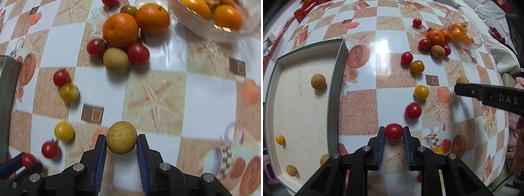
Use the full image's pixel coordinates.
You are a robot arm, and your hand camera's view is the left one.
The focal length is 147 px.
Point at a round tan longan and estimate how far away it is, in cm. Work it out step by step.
Pixel: (121, 140)
Edges: (121, 120), (121, 154)
Size in the image = 154 − 120 = 34 px
True size ≈ 2.7 cm
Distance = focal length × true size / size in the image = 147 × 2.7 / 34 = 11.7 cm
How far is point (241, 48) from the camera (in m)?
0.12
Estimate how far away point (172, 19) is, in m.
0.15
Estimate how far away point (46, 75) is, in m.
0.18
